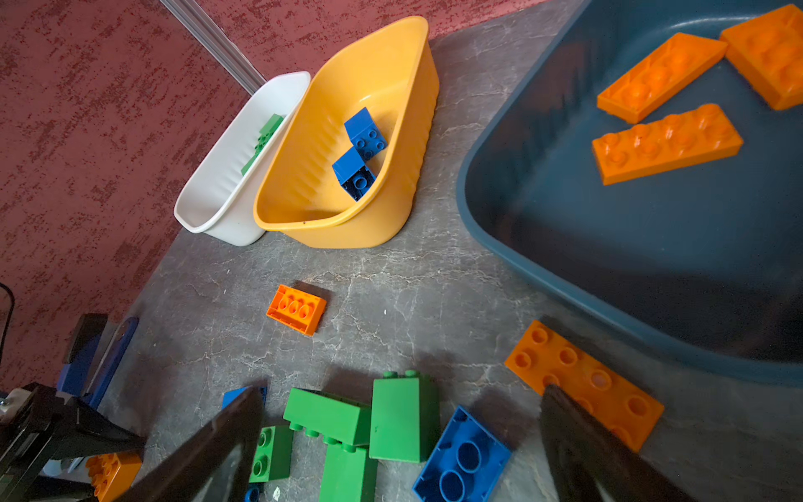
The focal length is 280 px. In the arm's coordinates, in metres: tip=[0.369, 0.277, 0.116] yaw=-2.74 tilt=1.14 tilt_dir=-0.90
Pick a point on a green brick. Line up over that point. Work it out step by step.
Green brick: pixel (405, 406)
Spot straight below the gripper: (470, 421)
Error right in the image ≈ -0.032 m
Error up in the image ≈ 0.007 m
Image right, in the arm's axes = (cos(yaw), sin(yaw)) = (cos(-2.74), sin(-2.74)) = (-0.920, -0.391)
Image up, in the arm's axes = (-sin(yaw), cos(yaw)) = (0.391, -0.920)
Move = error right × image right + error up × image up = -0.032 × (-0.920, -0.391) + 0.007 × (0.391, -0.920) = (0.032, 0.006) m
New position = tip + move = (0.369, 0.277) + (0.032, 0.006) = (0.401, 0.283) m
Length of the move = √(0.032² + 0.006²) = 0.033 m
Lined up to begin with (within 0.02 m)? 0.033 ≥ 0.02, so no
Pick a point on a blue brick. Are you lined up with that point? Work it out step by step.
Blue brick: pixel (466, 462)
Spot straight below the gripper: (470, 421)
Error right in the image ≈ -0.003 m
Error up in the image ≈ -0.017 m
Image right, in the arm's axes = (cos(yaw), sin(yaw)) = (cos(-2.74), sin(-2.74)) = (-0.920, -0.391)
Image up, in the arm's axes = (-sin(yaw), cos(yaw)) = (0.391, -0.920)
Move = error right × image right + error up × image up = -0.003 × (-0.920, -0.391) + (-0.017) × (0.391, -0.920) = (-0.004, 0.017) m
New position = tip + move = (0.369, 0.277) + (-0.004, 0.017) = (0.365, 0.294) m
Length of the move = √((-0.004)² + 0.017²) = 0.017 m
Lined up (within 0.02 m)? 0.017 < 0.02, so yes
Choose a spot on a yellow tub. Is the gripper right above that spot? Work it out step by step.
Yellow tub: pixel (380, 75)
Spot straight below the gripper: (470, 421)
Error right in the image ≈ -0.053 m
Error up in the image ≈ 0.359 m
Image right, in the arm's axes = (cos(yaw), sin(yaw)) = (cos(-2.74), sin(-2.74)) = (-0.920, -0.391)
Image up, in the arm's axes = (-sin(yaw), cos(yaw)) = (0.391, -0.920)
Move = error right × image right + error up × image up = -0.053 × (-0.920, -0.391) + 0.359 × (0.391, -0.920) = (0.189, -0.310) m
New position = tip + move = (0.369, 0.277) + (0.189, -0.310) = (0.558, -0.033) m
Length of the move = √(0.189² + (-0.310)²) = 0.363 m
Lined up (within 0.02 m)? 0.363 ≥ 0.02, so no
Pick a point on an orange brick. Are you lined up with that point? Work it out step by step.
Orange brick: pixel (687, 55)
Spot straight below the gripper: (470, 421)
Error right in the image ≈ 0.181 m
Error up in the image ≈ 0.191 m
Image right, in the arm's axes = (cos(yaw), sin(yaw)) = (cos(-2.74), sin(-2.74)) = (-0.920, -0.391)
Image up, in the arm's axes = (-sin(yaw), cos(yaw)) = (0.391, -0.920)
Move = error right × image right + error up × image up = 0.181 × (-0.920, -0.391) + 0.191 × (0.391, -0.920) = (-0.092, -0.246) m
New position = tip + move = (0.369, 0.277) + (-0.092, -0.246) = (0.277, 0.031) m
Length of the move = √((-0.092)² + (-0.246)²) = 0.263 m
Lined up (within 0.02 m)? 0.263 ≥ 0.02, so no
